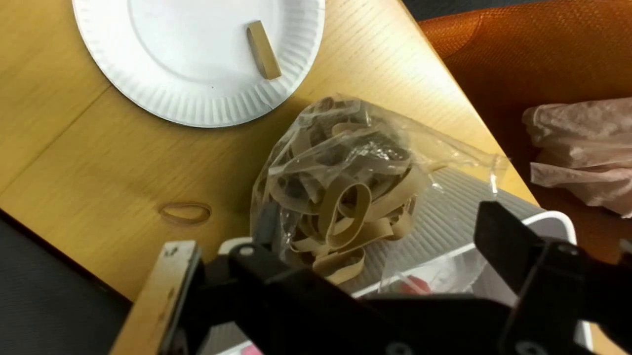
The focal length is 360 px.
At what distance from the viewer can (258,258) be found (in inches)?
4.48

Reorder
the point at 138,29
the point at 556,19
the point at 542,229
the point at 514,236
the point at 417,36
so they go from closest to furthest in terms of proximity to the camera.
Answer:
1. the point at 514,236
2. the point at 542,229
3. the point at 138,29
4. the point at 417,36
5. the point at 556,19

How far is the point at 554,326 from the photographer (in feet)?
0.27

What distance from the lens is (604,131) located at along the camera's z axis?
49.1 centimetres

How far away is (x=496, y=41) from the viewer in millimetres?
485

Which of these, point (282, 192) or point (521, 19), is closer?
point (282, 192)

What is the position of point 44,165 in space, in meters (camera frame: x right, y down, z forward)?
(-0.277, -0.012, 0.371)

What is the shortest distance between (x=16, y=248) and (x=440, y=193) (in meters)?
0.45

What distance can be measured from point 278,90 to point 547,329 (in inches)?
12.81

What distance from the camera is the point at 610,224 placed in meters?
0.55

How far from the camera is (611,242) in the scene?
544 millimetres

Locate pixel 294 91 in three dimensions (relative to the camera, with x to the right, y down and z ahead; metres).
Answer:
(-0.022, -0.089, 0.374)

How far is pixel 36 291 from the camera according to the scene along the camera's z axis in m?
0.39

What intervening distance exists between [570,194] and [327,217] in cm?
54.0

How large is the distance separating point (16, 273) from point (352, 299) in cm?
44.1

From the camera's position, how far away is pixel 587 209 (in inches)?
22.46

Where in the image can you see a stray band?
(183, 221)

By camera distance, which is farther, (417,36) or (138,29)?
(417,36)
